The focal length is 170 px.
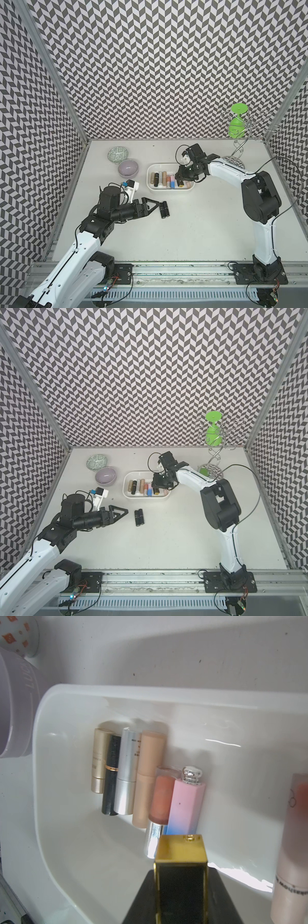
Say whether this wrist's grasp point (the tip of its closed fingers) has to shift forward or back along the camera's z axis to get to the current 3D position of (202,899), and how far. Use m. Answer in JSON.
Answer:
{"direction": "back", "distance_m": 0.023}

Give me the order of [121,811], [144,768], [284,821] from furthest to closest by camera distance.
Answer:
[121,811]
[144,768]
[284,821]

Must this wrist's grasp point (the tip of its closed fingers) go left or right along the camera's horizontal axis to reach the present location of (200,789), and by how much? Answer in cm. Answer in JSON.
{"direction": "right", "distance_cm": 2.3}

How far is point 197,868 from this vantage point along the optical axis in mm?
69

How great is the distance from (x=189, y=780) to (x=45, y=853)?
0.16 metres

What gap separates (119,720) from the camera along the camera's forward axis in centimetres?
17.7

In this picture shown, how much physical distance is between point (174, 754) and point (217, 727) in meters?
0.04

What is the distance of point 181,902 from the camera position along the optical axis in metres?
0.07

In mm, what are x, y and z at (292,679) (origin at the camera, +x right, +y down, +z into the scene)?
(87, -54, 103)

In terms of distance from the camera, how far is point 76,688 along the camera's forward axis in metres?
0.12

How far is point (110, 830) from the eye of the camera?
0.21m

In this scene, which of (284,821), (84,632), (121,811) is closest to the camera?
(284,821)

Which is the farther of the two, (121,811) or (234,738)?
(121,811)

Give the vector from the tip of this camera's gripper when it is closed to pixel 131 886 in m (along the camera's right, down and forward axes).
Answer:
(-0.036, 0.054, 0.078)

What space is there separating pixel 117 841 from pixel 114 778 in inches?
3.11

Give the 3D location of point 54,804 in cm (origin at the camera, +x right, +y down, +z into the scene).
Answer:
(-9.9, 3.3, 18.2)

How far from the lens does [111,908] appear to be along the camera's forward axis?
5.78 inches

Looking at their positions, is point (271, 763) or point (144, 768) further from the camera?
point (144, 768)

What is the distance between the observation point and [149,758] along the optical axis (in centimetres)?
15.0

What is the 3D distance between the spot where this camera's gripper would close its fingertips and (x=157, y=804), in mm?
58

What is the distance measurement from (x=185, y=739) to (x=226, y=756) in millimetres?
37

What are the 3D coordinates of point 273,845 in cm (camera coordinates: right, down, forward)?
(8.5, 5.0, 11.3)

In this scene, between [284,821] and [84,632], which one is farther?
[84,632]

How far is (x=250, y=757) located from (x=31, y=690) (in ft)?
0.74

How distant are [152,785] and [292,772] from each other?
4.01 inches

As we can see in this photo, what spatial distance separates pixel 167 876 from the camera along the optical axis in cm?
7.1

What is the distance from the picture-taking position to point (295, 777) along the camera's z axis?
0.321ft
